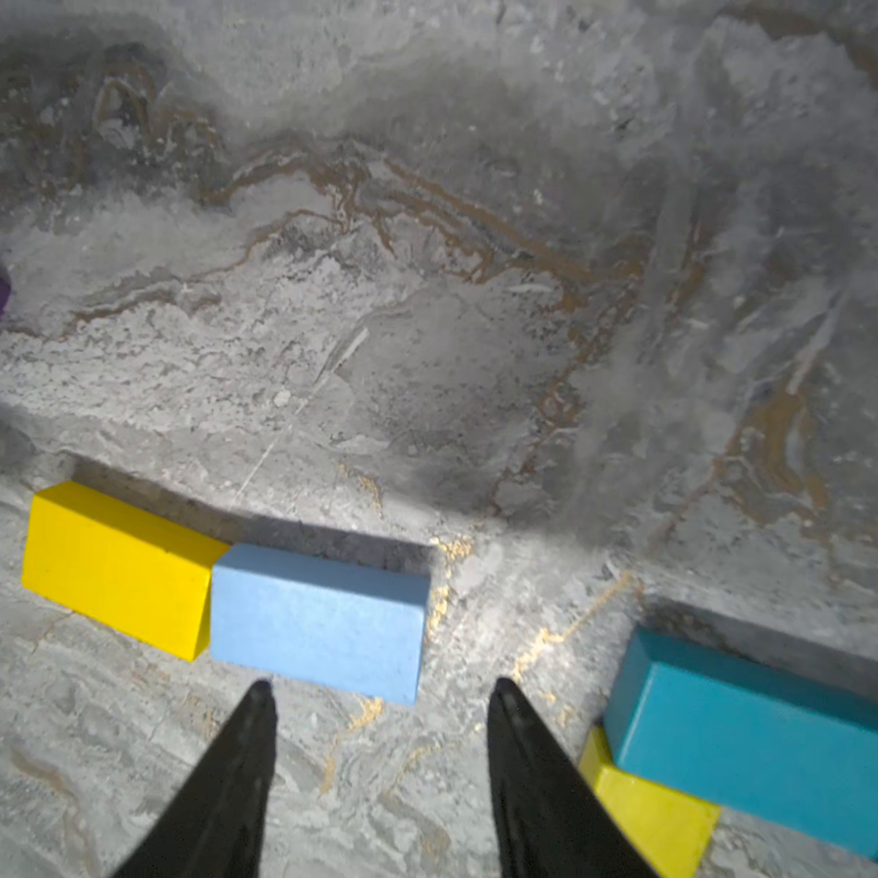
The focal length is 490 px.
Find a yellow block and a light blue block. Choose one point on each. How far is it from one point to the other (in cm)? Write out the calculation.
Yellow block: at (112, 562), depth ≈ 14.0 cm
Light blue block: at (756, 739), depth ≈ 11.4 cm
Difference across the image ≈ 16.7 cm
Depth difference = 14.0 - 11.4 = 2.6 cm
Total distance = √(difference across the image² + depth difference²) = √(16.7² + 2.6²) = 16.9 cm
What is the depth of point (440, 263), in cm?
12.7
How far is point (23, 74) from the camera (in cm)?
13.9
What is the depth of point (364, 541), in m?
0.142
